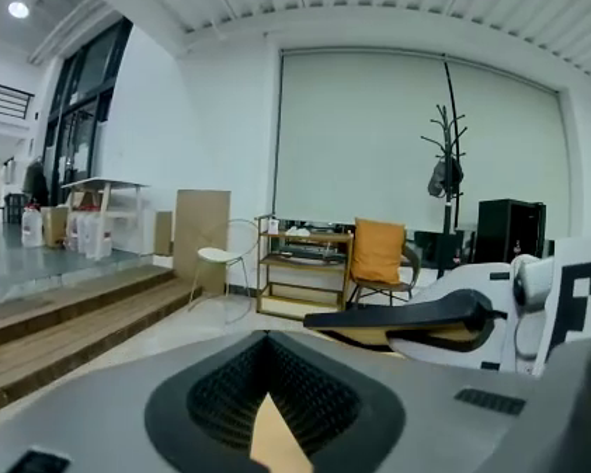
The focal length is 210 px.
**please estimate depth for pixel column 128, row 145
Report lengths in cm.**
203.8 centimeters

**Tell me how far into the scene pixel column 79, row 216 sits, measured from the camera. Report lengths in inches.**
60.9 inches

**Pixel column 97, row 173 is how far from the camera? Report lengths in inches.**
100.4 inches

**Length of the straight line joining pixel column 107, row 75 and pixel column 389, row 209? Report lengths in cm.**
497.8 centimeters

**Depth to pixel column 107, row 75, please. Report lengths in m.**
2.307 meters

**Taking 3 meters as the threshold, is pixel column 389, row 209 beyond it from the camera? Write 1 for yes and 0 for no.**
0

